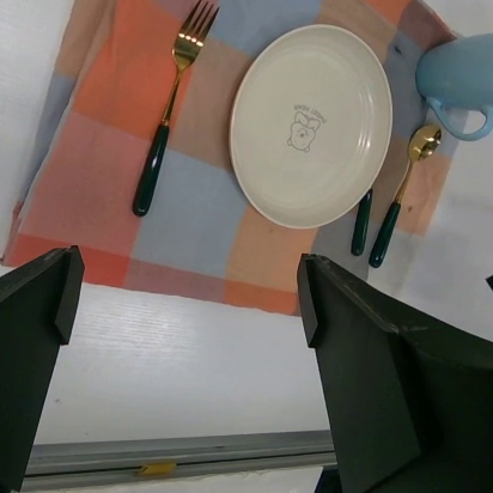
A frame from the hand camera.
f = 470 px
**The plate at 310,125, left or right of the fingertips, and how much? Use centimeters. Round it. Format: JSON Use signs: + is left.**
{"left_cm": -11}

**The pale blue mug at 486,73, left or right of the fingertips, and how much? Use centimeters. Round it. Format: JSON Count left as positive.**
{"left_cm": -27}

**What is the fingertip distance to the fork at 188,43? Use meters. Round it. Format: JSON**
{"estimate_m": 0.30}

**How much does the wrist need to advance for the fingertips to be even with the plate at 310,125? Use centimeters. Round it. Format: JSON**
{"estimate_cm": 29}

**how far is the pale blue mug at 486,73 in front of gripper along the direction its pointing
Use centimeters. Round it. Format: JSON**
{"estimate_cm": 31}

